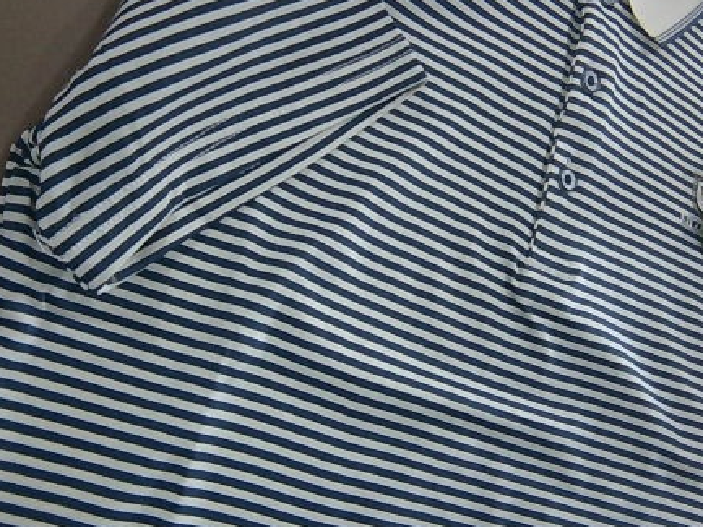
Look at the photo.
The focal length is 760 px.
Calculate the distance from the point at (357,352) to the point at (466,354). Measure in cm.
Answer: 5.2 centimetres.
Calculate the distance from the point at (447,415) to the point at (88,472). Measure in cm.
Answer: 14.1 centimetres.
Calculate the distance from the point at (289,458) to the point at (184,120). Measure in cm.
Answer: 13.0 centimetres.
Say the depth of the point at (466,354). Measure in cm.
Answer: 32.1 centimetres.
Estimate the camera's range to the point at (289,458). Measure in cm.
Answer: 28.4 centimetres.
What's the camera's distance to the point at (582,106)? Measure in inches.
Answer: 14.0 inches.
